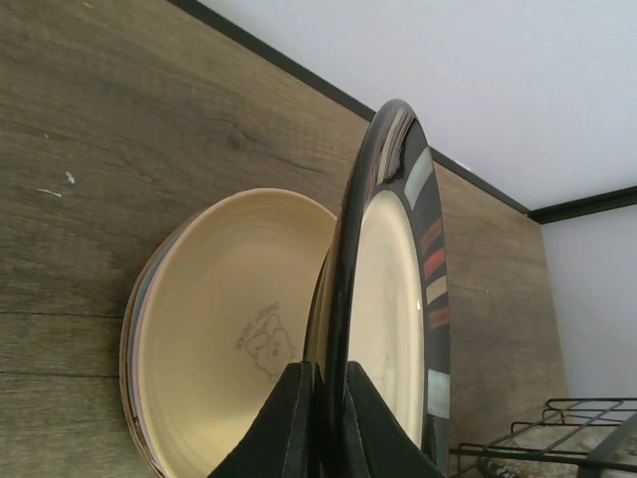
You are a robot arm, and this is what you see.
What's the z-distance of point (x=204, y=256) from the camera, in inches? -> 8.4 in
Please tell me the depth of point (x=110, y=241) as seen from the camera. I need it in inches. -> 8.8 in
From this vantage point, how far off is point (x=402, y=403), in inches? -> 8.5 in
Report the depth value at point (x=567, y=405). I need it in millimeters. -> 700 mm
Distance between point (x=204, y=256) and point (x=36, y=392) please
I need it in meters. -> 0.102 m
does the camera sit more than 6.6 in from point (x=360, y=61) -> yes
